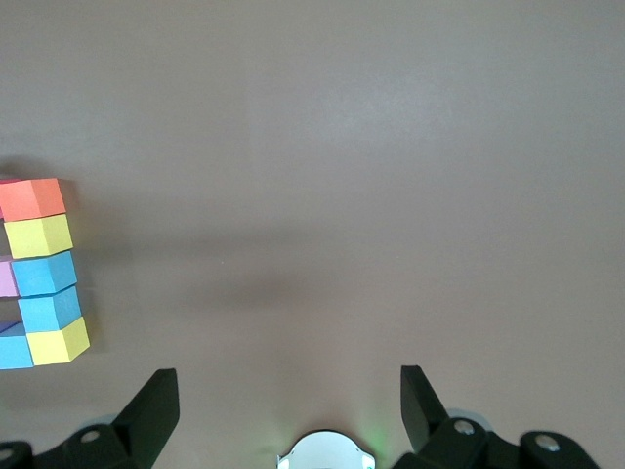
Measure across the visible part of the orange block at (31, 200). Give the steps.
True size ≈ 6.0 cm
Endpoints: (28, 180), (34, 218)
Size in pixels = √((34 - 28)² + (218 - 180)²) = 38 px
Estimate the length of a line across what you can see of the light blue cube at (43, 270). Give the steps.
True size ≈ 5.9 cm
Endpoints: (41, 258), (47, 293)
Size in pixels = √((47 - 41)² + (293 - 258)²) = 36 px
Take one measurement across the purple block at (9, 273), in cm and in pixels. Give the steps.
True size ≈ 6.6 cm
Endpoints: (9, 256), (9, 296)
Size in pixels = 296 - 256 = 40 px
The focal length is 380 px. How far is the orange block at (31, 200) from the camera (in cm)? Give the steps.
Distance from the camera = focal length · true size / size in pixels = 380 · 6.0 / 38 = 60.0 cm
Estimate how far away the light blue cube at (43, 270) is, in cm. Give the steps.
Distance from the camera = focal length · true size / size in pixels = 380 · 5.9 / 36 = 62.3 cm
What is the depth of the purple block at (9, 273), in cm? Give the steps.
Distance from the camera = focal length · true size / size in pixels = 380 · 6.6 / 40 = 62.7 cm
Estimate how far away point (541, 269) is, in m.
0.655
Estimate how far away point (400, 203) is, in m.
0.640
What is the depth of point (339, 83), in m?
0.604
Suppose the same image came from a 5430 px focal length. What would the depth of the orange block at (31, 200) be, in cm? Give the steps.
Distance from the camera = focal length · true size / size in pixels = 5430 · 6.0 / 38 = 857.4 cm
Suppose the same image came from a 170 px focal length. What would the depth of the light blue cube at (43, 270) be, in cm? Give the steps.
Distance from the camera = focal length · true size / size in pixels = 170 · 5.9 / 36 = 27.9 cm
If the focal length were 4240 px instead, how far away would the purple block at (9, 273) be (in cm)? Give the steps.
Distance from the camera = focal length · true size / size in pixels = 4240 · 6.6 / 40 = 699.6 cm
